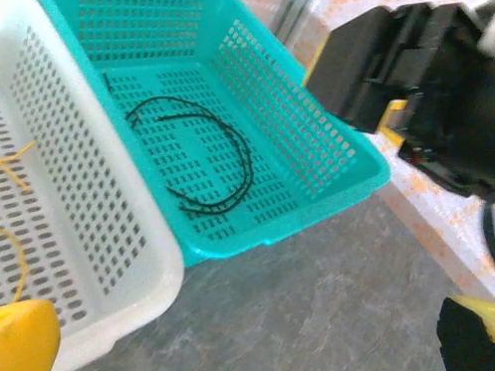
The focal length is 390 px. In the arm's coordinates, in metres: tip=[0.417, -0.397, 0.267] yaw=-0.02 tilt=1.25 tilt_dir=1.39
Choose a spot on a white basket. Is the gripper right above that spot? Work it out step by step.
White basket: at (117, 222)
Where the gripper would land: below the picture
Offset right in the picture ≈ -0.031 m
Offset up in the picture ≈ 0.134 m
Picture right, in the arm's axes = (cos(yaw), sin(yaw)) = (cos(-0.02), sin(-0.02)) = (1.000, -0.020)
Picture up, in the arm's axes = (-sin(yaw), cos(yaw)) = (0.020, 1.000)
Move = offset right · picture right + offset up · picture up = -0.031 · (1.000, -0.020) + 0.134 · (0.020, 1.000) = (-0.028, 0.135) m
Target = tip + move = (0.417, -0.397) + (-0.028, 0.135) = (0.389, -0.262) m
Distance to move = √((-0.028)² + 0.135²) = 0.138 m
Lined up (within 0.02 m)? 0.138 ≥ 0.02, so no
